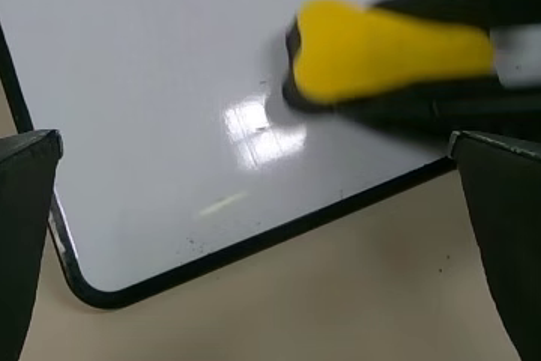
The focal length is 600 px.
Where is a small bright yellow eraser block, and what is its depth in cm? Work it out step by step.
Pixel: (358, 51)
Edge pixels: (295, 56), (469, 26)
Size in the image = sqrt((469 - 295)^2 + (56 - 26)^2) = 177 px
True size: about 6.0 cm
Distance = focal length * true size / size in the image = 600 * 6.0 / 177 = 20.3 cm
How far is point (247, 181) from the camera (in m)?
0.196
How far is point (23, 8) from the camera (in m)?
0.202
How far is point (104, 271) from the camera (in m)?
0.181
